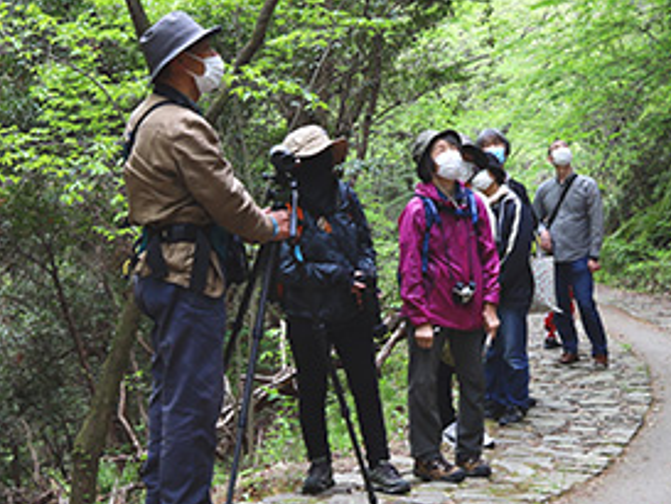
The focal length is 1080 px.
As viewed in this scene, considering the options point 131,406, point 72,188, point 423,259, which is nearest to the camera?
point 423,259

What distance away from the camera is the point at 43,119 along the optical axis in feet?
42.5

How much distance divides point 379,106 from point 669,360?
747 cm

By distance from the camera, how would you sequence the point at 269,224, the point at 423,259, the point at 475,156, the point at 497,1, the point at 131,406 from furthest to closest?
the point at 497,1 → the point at 131,406 → the point at 475,156 → the point at 423,259 → the point at 269,224

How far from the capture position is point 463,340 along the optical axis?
23.8 ft

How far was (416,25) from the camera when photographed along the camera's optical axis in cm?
1481

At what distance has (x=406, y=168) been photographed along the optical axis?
1950 cm

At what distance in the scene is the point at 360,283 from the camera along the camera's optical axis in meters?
6.68

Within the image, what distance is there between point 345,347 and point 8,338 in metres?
10.7

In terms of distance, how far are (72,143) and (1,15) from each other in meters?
1.42

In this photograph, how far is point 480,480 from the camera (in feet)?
24.1

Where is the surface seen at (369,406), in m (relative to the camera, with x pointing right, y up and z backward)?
(0.23, -0.97, -6.96)

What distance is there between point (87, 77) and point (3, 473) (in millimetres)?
8537

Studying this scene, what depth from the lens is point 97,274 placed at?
53.9ft

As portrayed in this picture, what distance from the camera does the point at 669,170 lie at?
75.5 feet

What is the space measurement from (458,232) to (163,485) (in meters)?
2.61

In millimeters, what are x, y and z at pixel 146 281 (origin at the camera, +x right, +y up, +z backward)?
(-917, -138, -5560)

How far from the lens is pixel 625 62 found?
18.5 metres

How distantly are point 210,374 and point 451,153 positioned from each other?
245 cm

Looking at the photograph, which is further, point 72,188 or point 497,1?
point 497,1

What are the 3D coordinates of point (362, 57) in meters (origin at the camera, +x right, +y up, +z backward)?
(0.39, 2.72, -15.10)

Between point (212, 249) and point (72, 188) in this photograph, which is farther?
point (72, 188)

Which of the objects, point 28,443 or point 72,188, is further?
point 28,443
